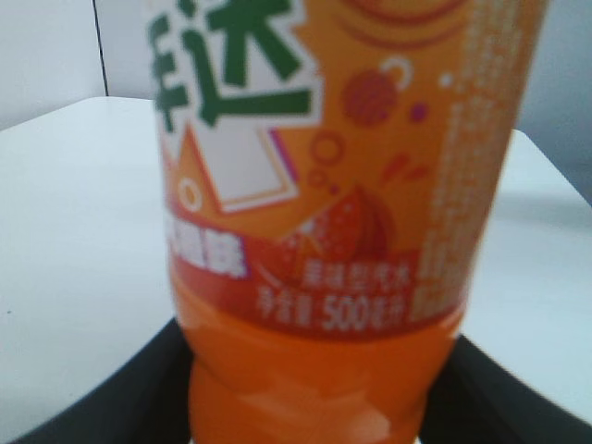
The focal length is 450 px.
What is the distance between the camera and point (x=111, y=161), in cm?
38.4 cm
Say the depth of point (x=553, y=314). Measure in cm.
23.1 cm
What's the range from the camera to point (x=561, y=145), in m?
0.538 m
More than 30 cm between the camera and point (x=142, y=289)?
nope
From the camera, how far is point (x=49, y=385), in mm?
177 mm
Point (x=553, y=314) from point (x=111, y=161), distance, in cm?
33.7 cm
